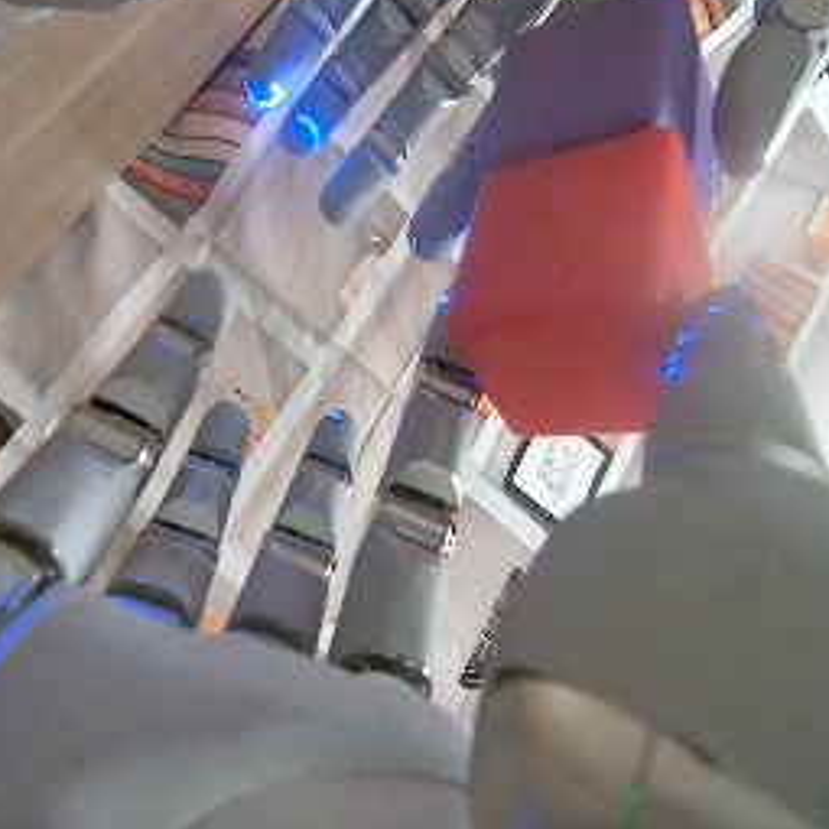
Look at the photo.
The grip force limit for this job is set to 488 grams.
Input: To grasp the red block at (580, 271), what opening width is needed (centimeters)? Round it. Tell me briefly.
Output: 5cm, roughly.
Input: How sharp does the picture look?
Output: Somewhat soft and hazy
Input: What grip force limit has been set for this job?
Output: The grip force limit is set to 488 grams.
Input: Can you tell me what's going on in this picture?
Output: Two grey robotic hands with blue lights on their fingers reach around a red block and a purple block above a patterned surface.
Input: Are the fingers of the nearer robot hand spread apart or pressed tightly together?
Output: The fingers of the nearer hand are spread apart, with gaps between them.
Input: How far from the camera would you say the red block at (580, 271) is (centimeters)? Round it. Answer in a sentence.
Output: I'd estimate 13cm.
